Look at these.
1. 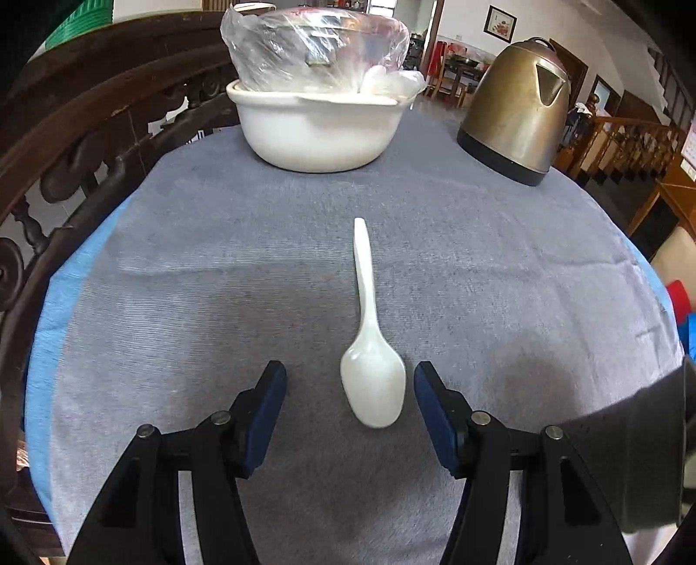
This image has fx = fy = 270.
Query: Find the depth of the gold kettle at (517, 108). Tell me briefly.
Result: 22 cm.
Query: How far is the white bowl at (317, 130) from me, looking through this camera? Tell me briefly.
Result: The camera is 18 cm from the white bowl at (317, 130).
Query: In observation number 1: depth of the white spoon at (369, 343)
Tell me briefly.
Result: It's 13 cm away.
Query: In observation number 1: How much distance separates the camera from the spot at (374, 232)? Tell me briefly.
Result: Approximately 19 cm.
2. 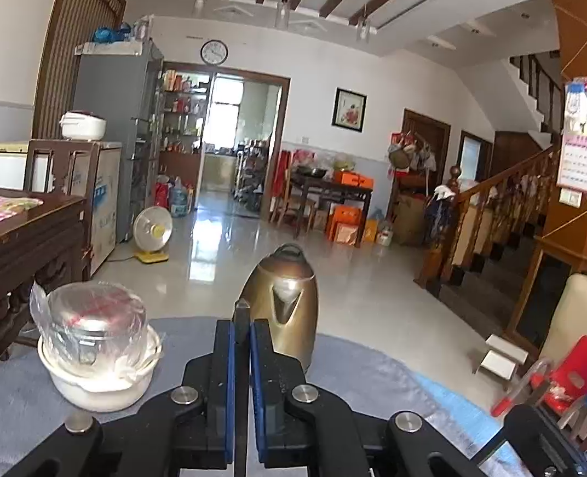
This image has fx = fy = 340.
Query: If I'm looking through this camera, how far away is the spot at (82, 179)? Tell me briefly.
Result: That's 131 cm.
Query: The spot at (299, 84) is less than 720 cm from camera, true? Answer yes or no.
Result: Yes
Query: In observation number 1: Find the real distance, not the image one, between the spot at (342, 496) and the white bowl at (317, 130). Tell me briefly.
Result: approx 24 cm
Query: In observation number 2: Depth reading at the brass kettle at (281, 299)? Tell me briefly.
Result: Around 50 cm.
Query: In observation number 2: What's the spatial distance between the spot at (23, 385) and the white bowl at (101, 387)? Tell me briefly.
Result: Roughly 17 cm.
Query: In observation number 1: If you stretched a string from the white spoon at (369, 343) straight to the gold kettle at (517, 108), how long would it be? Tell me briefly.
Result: Best guess: 35 cm.
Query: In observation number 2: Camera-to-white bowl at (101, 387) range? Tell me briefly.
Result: 33 cm or so.
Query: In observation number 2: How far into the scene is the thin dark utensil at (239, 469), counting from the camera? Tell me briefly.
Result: The thin dark utensil at (239, 469) sits about 10 cm away.
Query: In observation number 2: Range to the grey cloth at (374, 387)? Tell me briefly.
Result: 59 cm or so.
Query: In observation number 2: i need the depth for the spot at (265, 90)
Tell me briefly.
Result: Roughly 442 cm from the viewpoint.
